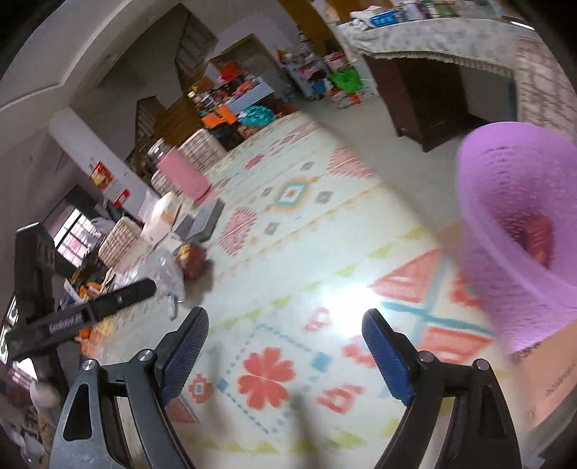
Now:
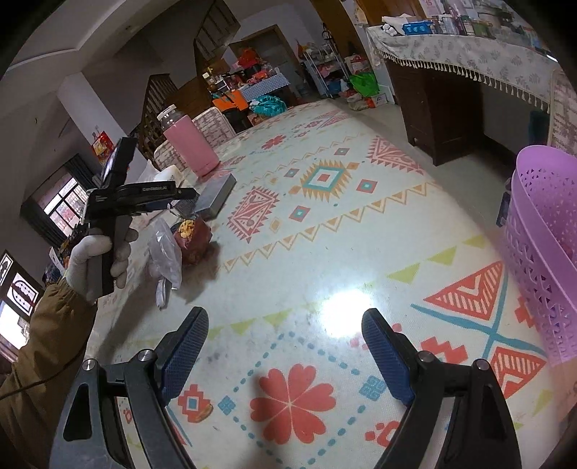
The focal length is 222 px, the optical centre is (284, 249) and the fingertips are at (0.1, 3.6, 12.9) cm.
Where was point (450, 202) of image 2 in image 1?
[393, 201]
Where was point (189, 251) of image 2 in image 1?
[189, 270]
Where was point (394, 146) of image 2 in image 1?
[353, 152]
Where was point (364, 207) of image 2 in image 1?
[320, 217]
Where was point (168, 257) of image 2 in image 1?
[172, 277]
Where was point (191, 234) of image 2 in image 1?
[188, 256]
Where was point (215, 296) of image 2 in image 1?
[211, 303]
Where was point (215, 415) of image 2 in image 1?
[214, 394]
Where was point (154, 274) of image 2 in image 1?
[164, 292]
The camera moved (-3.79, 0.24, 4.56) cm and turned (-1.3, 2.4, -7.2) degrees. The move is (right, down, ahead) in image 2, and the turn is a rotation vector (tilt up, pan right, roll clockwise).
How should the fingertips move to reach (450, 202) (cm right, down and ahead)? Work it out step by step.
Match in image 1: (393, 201)
Lens distortion: too large to triangulate
Estimated depth ≈ 14.1 cm
Right of the camera ≈ 13.6 cm
Down from the camera ≈ -3.8 cm
From the fingertips = (right, down, depth) - fingertips = (13.6, -3.8, 14.1) - (0.1, 3.6, 12.9) = (13.5, -7.4, 1.2) cm
Between the fingers? no
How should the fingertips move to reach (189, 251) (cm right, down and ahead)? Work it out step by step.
Match in image 1: (189, 270)
Lens distortion: too large to triangulate
Estimated depth ≈ 21.7 cm
Right of the camera ≈ -9.9 cm
Down from the camera ≈ 0.3 cm
From the fingertips = (right, down, depth) - fingertips = (-9.9, 0.3, 21.7) - (0.1, 3.6, 12.9) = (-10.0, -3.3, 8.8) cm
Between the fingers? no
